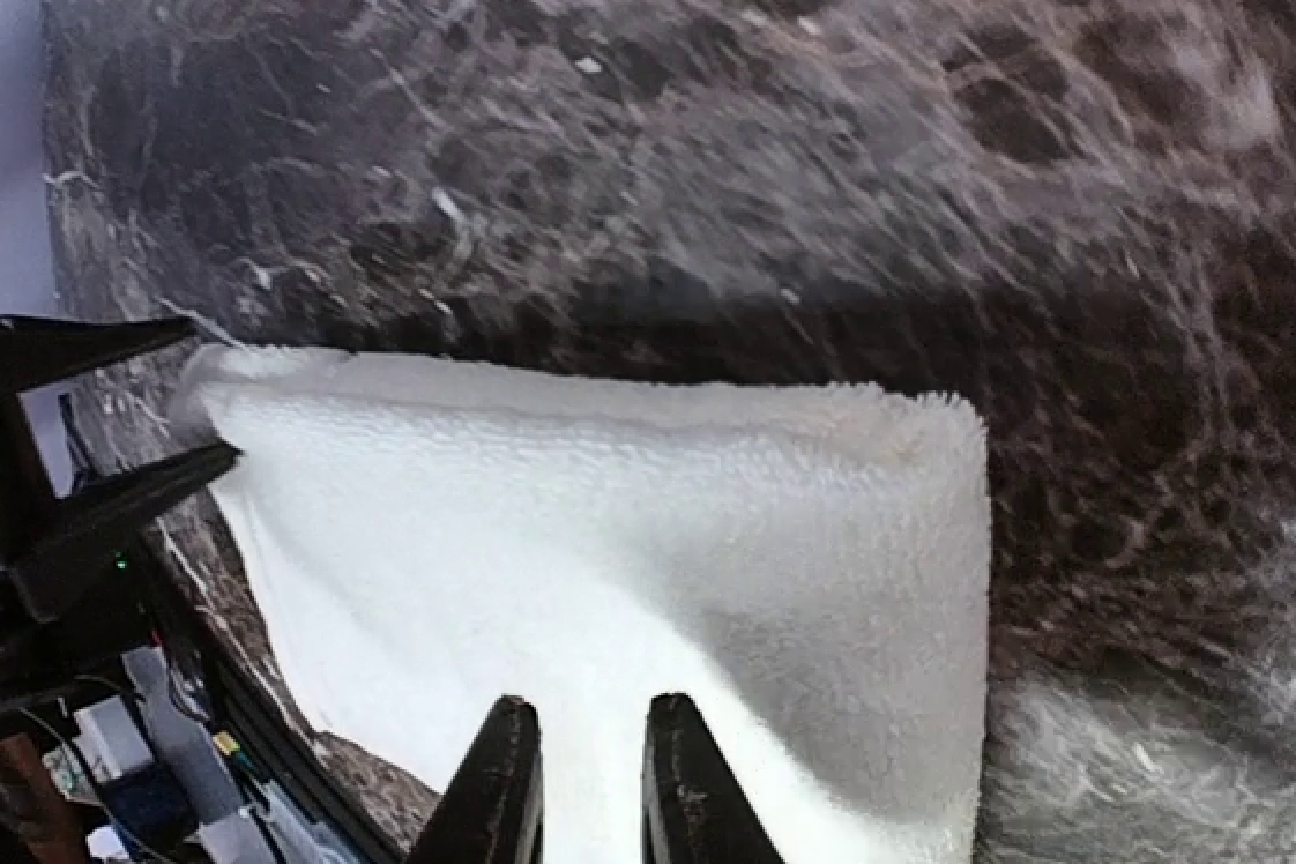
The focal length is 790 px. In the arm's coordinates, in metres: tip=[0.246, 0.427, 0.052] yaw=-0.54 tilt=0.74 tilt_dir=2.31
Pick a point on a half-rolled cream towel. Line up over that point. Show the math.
Half-rolled cream towel: pixel (463, 534)
Spot straight below the gripper: (741, 607)
Gap right in the image: about -0.065 m
Gap up in the image: about -0.009 m (as if seen from straight overhead; perspective puts the point's pixel above the landing spot)
Image right, in the arm's axes = (cos(yaw), sin(yaw)) = (cos(-0.54), sin(-0.54)) = (0.858, -0.514)
Image up, in the arm's axes = (-sin(yaw), cos(yaw)) = (0.514, 0.858)
Move = gap right * image right + gap up * image up = -0.065 * (0.858, -0.514) + (-0.009) * (0.514, 0.858) = (-0.060, 0.026) m
Target = tip + move = (0.246, 0.427) + (-0.060, 0.026) = (0.186, 0.453) m
Distance to move = sqrt((-0.060)^2 + 0.026^2) = 0.065 m
Already lined up (within 0.02 m)? 0.065 >= 0.02, so no
